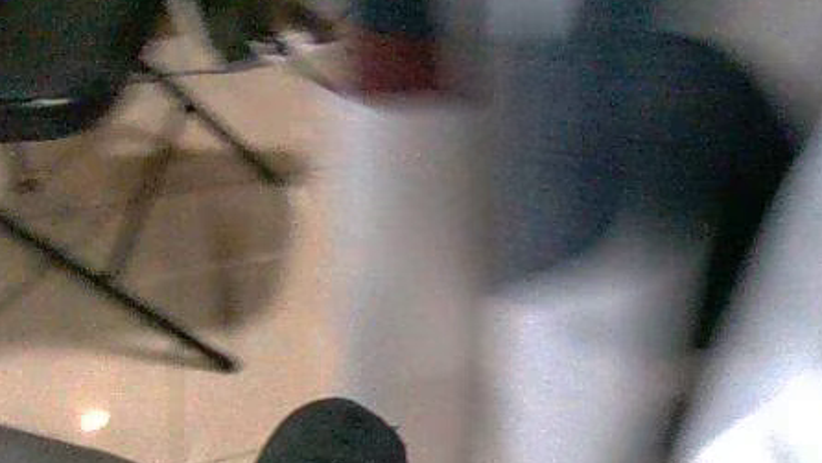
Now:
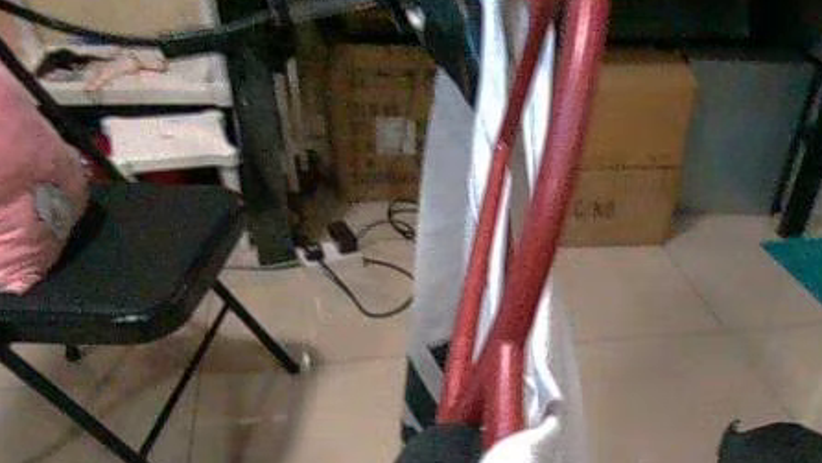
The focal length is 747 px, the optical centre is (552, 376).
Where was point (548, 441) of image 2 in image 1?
moved
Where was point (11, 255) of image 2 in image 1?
out of view
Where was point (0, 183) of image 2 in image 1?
out of view
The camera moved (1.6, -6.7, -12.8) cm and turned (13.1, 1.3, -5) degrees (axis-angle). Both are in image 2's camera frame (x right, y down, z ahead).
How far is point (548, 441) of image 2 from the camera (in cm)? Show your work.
Match in image 1: it moved, so can't triangulate
Estimated depth ≈ 7.8 cm
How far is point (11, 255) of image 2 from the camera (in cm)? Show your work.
Match in image 1: out of view, so can't triangulate
Estimated depth ≈ 88.0 cm
